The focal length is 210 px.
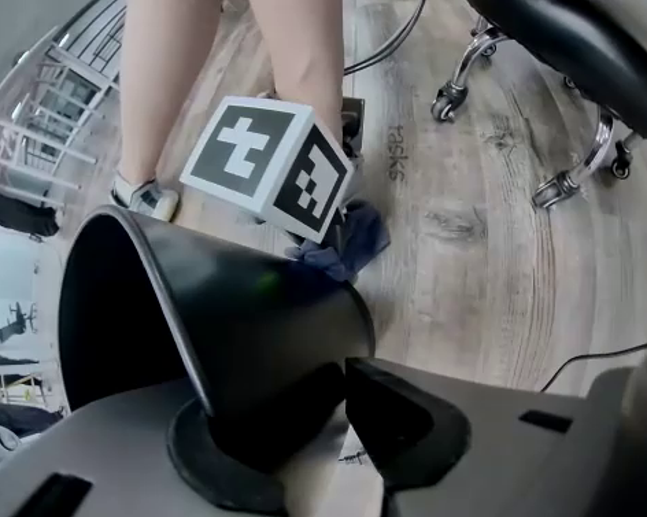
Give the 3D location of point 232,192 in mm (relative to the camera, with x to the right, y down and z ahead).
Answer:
(-47, -34, 98)

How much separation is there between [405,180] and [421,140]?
76 mm

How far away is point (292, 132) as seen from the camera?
0.304ft

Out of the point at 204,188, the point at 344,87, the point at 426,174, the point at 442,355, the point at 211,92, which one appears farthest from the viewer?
the point at 211,92

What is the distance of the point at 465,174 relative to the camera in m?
0.251

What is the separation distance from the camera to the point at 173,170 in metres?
0.452

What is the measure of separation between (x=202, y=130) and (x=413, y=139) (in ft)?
1.671

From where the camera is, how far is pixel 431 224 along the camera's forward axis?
25.8 cm

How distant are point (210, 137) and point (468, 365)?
1.139ft

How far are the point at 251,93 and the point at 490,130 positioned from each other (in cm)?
50.8

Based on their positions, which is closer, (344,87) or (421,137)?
(421,137)

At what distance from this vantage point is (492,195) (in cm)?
23.6

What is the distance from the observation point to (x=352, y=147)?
18.2cm

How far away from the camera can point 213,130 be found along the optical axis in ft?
0.333

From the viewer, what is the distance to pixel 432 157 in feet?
0.879

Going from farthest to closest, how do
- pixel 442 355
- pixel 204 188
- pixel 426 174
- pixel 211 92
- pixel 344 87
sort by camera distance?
pixel 211 92 → pixel 344 87 → pixel 426 174 → pixel 442 355 → pixel 204 188

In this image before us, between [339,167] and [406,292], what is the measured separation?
0.624 feet

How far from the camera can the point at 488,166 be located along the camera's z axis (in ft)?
0.791

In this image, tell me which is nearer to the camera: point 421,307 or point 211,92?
point 421,307

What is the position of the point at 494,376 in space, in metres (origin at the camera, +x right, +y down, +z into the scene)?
(0.222, 0.153, 0.204)

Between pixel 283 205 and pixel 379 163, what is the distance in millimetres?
242

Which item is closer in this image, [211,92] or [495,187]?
[495,187]

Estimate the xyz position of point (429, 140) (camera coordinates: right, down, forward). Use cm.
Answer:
(16.3, -18.0, 27.2)
